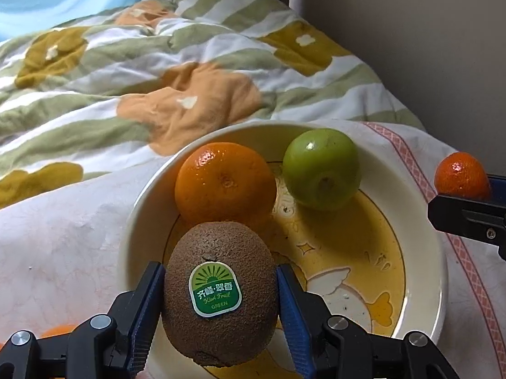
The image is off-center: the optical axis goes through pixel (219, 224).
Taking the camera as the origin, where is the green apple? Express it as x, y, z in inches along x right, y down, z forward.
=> [2.3, -0.7, 6.1]
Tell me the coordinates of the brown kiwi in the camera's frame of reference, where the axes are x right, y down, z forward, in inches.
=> [0.0, 1.4, 3.6]
